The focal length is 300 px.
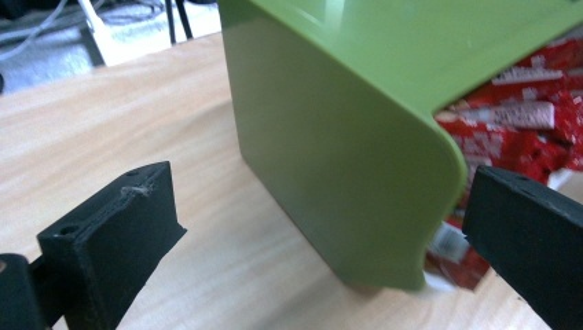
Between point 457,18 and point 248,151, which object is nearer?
point 457,18

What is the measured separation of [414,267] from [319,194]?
54 millimetres

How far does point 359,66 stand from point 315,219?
9.5 cm

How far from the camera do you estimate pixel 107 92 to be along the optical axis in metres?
0.27

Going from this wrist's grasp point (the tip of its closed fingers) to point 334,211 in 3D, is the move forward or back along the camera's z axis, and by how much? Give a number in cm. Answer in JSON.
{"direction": "forward", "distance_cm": 2.5}

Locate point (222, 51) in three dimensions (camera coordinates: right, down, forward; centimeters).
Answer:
(-7.5, -12.3, 32.2)

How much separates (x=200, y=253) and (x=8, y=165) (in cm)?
16.6

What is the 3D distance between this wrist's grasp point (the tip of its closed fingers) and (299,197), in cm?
5.6

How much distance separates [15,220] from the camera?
19.3cm

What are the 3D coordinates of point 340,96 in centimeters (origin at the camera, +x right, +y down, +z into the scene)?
(1.6, -2.3, 9.9)

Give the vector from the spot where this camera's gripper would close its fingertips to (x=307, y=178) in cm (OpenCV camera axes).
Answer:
(-0.2, -0.1, 3.5)

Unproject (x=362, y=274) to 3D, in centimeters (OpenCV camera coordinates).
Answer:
(3.5, 5.4, 14.6)

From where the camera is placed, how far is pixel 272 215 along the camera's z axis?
0.20 meters

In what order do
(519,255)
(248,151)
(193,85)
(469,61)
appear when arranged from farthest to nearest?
(193,85)
(248,151)
(469,61)
(519,255)

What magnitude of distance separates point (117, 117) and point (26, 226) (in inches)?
4.11

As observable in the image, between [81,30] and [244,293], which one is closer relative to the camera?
[244,293]

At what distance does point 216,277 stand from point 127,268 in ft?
0.38

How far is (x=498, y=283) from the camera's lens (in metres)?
0.18

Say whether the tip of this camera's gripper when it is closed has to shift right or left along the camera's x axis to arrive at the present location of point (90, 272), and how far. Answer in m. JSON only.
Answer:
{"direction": "left", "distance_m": 0.048}

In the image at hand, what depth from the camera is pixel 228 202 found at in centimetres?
20.7

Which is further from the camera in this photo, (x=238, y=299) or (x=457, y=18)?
(x=238, y=299)

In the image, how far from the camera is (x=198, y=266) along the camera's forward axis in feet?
0.59

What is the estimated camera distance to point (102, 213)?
0.200ft

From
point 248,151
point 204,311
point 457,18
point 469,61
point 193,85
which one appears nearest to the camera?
point 469,61

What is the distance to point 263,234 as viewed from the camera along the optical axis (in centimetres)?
19.3

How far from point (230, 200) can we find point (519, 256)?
17.0 cm

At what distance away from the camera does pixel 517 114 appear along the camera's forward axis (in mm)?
128
